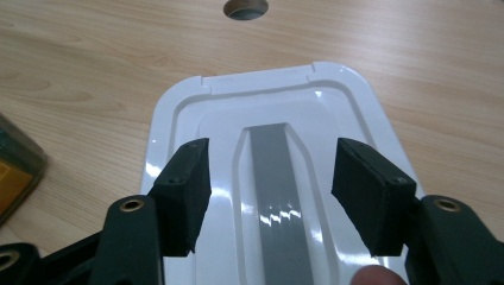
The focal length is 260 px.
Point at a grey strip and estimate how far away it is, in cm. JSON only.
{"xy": [277, 196], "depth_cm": 15.8}
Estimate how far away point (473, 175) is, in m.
0.166
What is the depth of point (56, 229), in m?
0.167
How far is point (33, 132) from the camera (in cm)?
21.0
